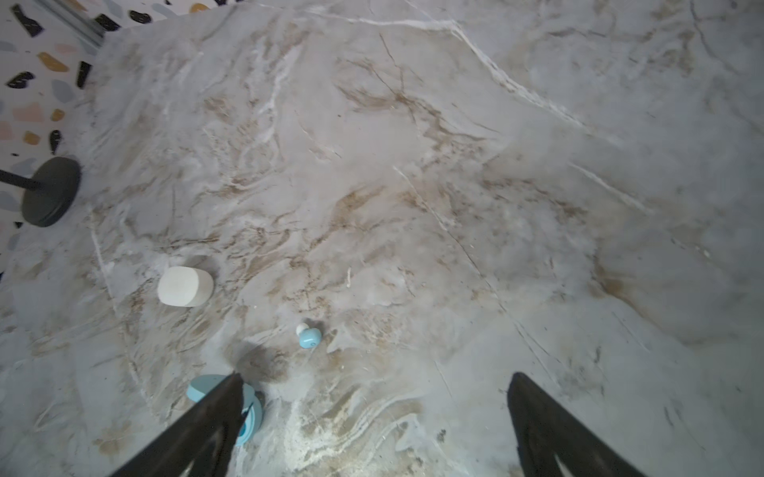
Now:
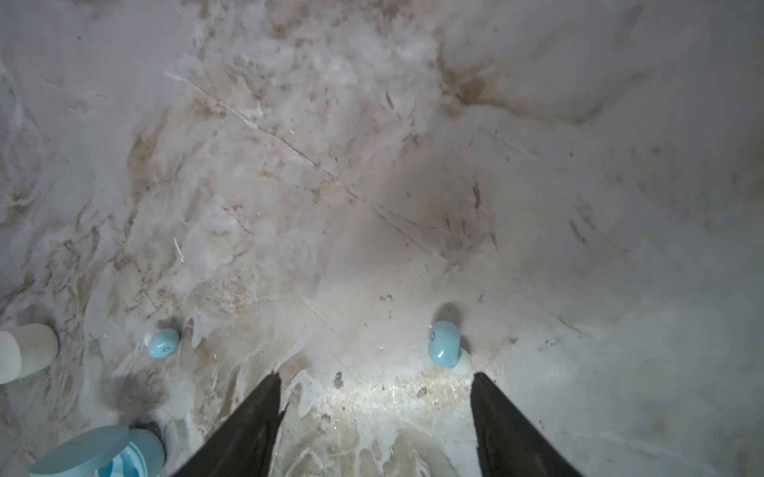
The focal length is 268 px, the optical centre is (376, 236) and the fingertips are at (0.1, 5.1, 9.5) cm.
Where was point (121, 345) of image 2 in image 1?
[265, 320]
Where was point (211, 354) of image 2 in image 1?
[340, 364]
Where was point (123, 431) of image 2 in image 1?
[252, 390]
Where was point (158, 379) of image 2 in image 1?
[284, 361]
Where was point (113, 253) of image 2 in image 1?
[293, 254]
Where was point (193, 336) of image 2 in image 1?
[331, 343]
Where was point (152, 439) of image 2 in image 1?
[259, 406]
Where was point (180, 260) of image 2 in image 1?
[346, 285]
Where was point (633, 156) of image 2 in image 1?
[721, 385]
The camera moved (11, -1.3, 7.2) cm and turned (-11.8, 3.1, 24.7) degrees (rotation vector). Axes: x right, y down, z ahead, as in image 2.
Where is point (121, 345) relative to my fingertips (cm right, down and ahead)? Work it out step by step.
Same point in image 1: (265, 320)
Lens distortion: small
Corrected for the turn = (265, 320) rotated by (11.8, -3.1, -24.7) degrees = (288, 304)
Parallax in x = 288 - 121 = 167 px
Pixels from centre = 288 - 376 = -88 px
Depth = (focal length * move right - pixels from centre * move ahead) / parallax = (268 * 11 - (-88) * 7.2) / 167 = (2948 - (-633.6)) / 167 = 3581.6 / 167 = 21.4 cm
Right of the camera ≈ -20.5 cm
Down from the camera ≈ 8.2 cm
Offset = (right, down, depth) - fingertips = (-20.5, 8.2, 21.4) - (0.1, 5.1, 9.5) = (-20.6, 3.1, 11.9) cm
Between the fingers? no
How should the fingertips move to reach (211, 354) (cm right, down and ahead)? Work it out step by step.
Same point in image 1: (340, 364)
Lens distortion: small
Corrected for the turn = (340, 364) rotated by (11.8, -3.1, -24.7) degrees = (371, 309)
Parallax in x = 371 - 211 = 160 px
Pixels from centre = 371 - 376 = -5 px
Depth = (focal length * move right - pixels from centre * move ahead) / parallax = (268 * 11 - (-5) * 7.2) / 160 = (2948 - (-36)) / 160 = 2984 / 160 = 18.6 cm
Right of the camera ≈ -11.4 cm
Down from the camera ≈ 7.7 cm
Offset = (right, down, depth) - fingertips = (-11.4, 7.7, 18.6) - (0.1, 5.1, 9.5) = (-11.5, 2.6, 9.1) cm
Between the fingers? no
